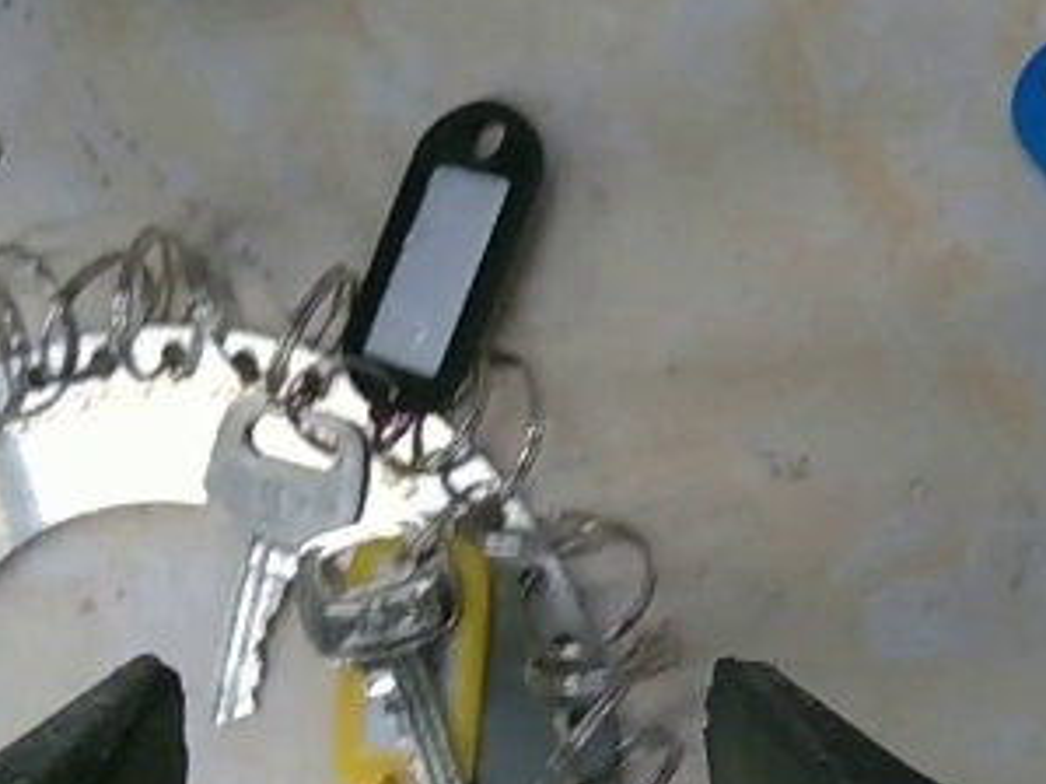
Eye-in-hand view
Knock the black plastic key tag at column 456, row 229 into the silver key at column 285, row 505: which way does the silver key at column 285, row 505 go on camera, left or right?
Left.
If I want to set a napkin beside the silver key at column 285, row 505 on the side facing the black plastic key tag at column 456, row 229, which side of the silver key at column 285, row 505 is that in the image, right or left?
Right.
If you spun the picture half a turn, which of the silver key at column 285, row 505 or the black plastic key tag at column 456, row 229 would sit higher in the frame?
The silver key.
